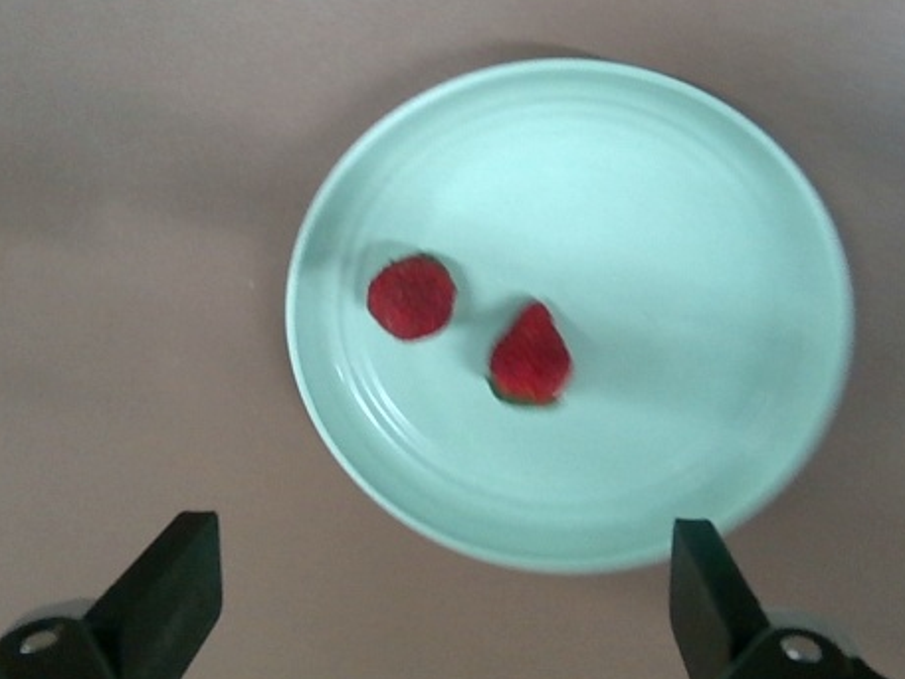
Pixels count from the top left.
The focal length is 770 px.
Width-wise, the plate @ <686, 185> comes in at 198 millimeters.
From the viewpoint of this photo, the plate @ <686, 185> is 270 millimeters away.
